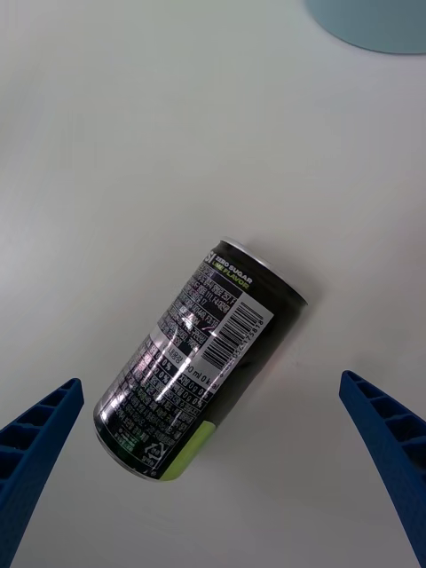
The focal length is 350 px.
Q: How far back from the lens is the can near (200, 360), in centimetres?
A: 14.3 centimetres
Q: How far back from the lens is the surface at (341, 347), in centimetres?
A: 17.6 centimetres
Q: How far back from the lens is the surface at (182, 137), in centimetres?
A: 22.7 centimetres
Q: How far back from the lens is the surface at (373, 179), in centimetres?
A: 18.8 centimetres
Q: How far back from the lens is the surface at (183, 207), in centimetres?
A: 21.7 centimetres
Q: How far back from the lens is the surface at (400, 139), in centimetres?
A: 18.8 centimetres
